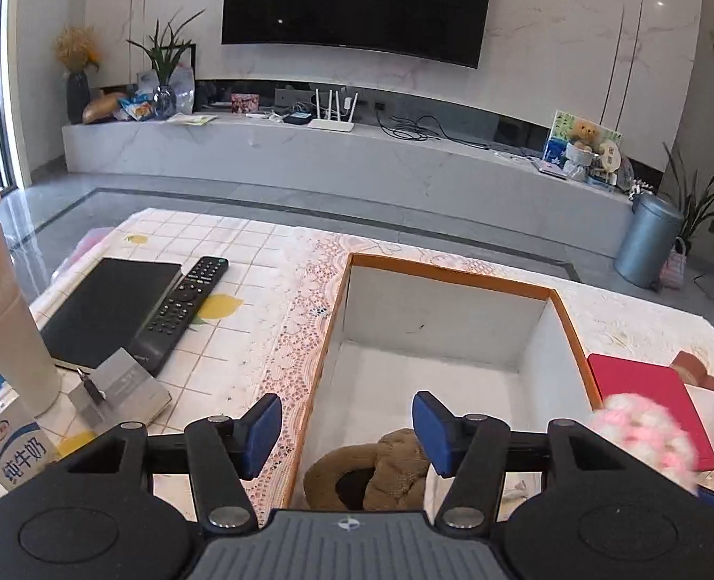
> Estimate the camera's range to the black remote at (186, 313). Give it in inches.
16.9 in
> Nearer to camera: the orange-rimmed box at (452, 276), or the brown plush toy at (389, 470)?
the brown plush toy
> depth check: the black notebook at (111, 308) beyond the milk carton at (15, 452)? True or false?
true
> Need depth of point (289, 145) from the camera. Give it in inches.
67.0 in
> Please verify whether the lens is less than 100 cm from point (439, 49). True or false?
false
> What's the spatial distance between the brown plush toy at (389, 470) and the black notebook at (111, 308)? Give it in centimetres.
37.3 cm
